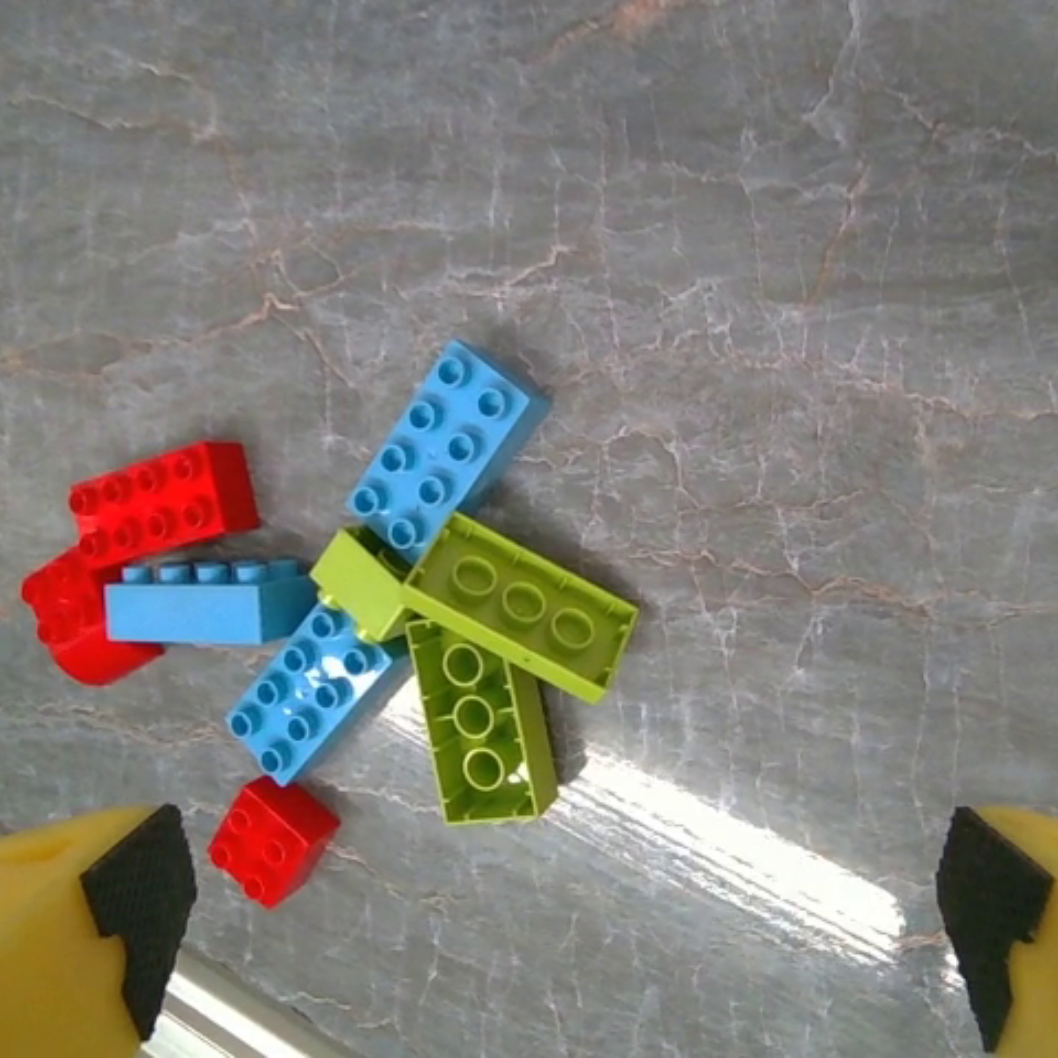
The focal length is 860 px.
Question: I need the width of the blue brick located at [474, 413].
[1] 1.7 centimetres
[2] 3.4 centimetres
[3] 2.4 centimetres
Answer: [2]

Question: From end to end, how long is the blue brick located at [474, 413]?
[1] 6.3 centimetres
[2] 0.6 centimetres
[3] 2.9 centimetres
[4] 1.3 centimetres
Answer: [1]

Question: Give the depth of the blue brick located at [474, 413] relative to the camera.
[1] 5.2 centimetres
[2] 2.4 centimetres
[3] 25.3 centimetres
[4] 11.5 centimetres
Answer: [3]

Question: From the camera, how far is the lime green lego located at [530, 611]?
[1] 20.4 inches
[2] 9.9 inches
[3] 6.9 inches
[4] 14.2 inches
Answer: [2]

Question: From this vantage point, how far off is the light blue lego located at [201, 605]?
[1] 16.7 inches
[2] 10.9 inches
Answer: [2]

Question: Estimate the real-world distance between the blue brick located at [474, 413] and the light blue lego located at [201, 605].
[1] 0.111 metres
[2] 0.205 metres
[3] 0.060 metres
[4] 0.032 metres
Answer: [1]

